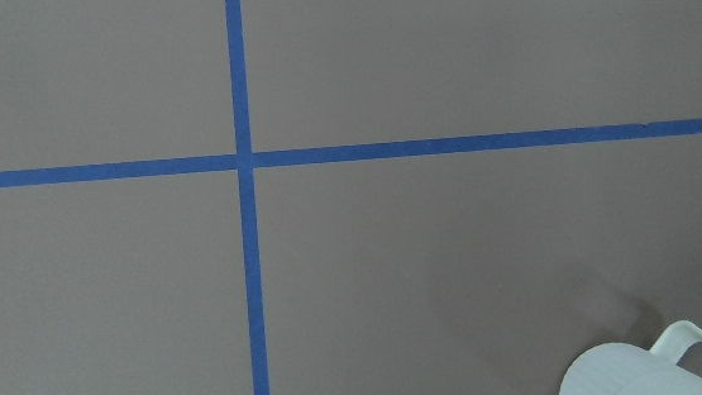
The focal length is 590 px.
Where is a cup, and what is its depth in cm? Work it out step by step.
Position in the image: (619, 385)
Opposite edges: (566, 373), (692, 373)
Span in the image = 692 − 566 = 126 px
True span ≈ 7.5 cm
Distance from the camera = focal length × true span ÷ span in the image = 590 × 7.5 ÷ 126 = 35.1 cm
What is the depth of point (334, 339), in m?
0.386
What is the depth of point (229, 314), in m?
0.384
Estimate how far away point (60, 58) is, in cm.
38.5
